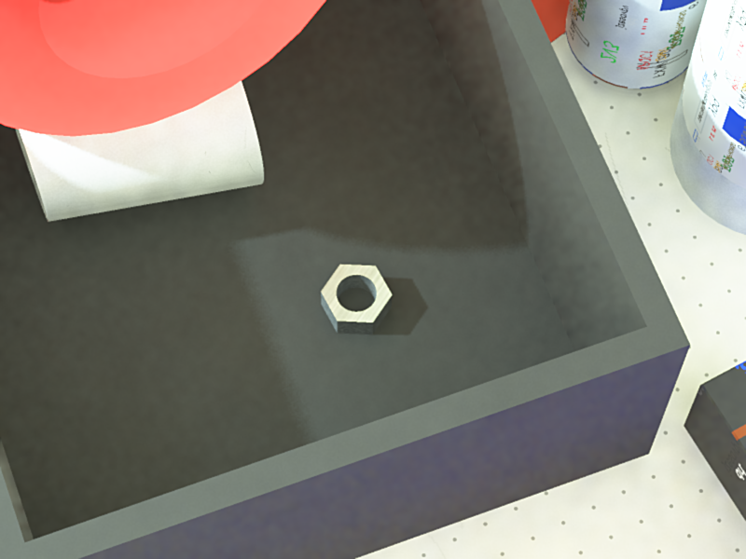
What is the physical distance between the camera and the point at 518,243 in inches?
37.73

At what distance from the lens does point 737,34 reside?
2.781ft

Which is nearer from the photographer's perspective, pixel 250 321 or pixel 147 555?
pixel 147 555

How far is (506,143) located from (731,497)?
0.566ft

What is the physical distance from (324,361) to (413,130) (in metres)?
0.12

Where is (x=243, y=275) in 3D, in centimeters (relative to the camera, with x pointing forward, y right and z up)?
(95.1, -5.5, 0.2)

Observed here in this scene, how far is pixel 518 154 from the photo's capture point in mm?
922

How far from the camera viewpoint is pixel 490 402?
2.638 ft

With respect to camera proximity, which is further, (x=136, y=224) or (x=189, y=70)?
(x=136, y=224)

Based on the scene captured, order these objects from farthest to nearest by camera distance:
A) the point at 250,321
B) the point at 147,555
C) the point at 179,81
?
the point at 250,321
the point at 179,81
the point at 147,555

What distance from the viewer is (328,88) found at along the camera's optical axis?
98.8cm

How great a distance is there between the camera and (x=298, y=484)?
794mm

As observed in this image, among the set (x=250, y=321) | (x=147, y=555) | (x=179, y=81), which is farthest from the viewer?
(x=250, y=321)

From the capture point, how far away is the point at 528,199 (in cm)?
93.1

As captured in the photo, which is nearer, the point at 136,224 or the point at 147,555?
the point at 147,555

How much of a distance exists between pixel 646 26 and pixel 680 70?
0.05 metres

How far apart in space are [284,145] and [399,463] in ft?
0.69

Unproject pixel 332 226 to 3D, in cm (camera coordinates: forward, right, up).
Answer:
(96.1, -1.7, 2.3)

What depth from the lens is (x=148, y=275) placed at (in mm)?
950

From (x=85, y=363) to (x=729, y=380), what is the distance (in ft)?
0.87

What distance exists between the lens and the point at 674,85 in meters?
0.99

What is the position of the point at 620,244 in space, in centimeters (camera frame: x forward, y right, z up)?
(83.0, 9.2, 1.3)

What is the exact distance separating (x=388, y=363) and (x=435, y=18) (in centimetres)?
16.0
